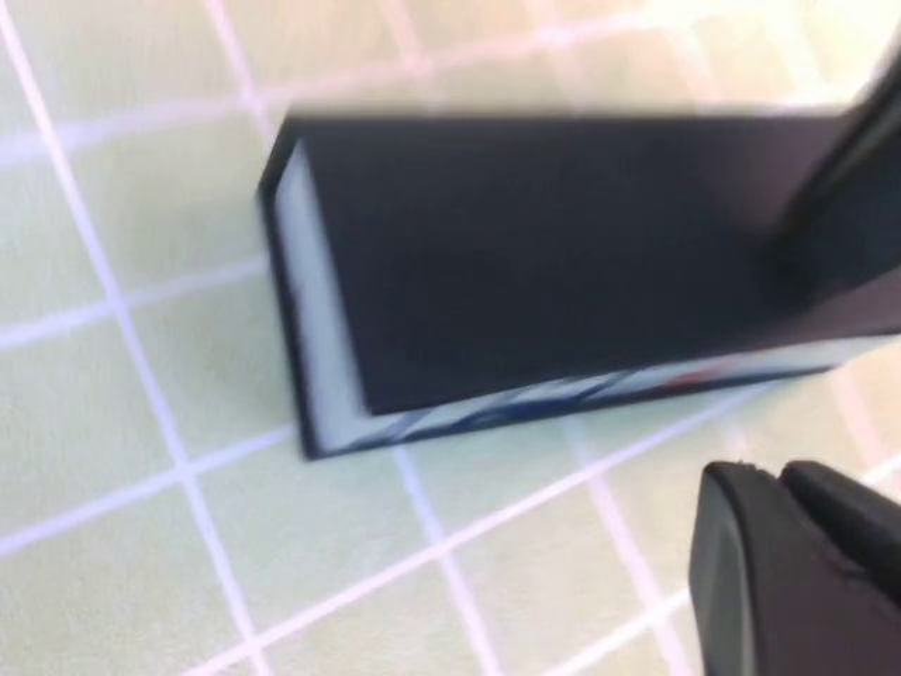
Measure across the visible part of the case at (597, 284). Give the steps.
Physical size ≈ 7.1 cm
Edges: (579, 115), (610, 404)
Size in pixels = √((610 − 579)² + (404 − 115)²) = 291 px
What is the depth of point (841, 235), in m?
0.189
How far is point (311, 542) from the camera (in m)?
0.191
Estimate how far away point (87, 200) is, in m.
0.192
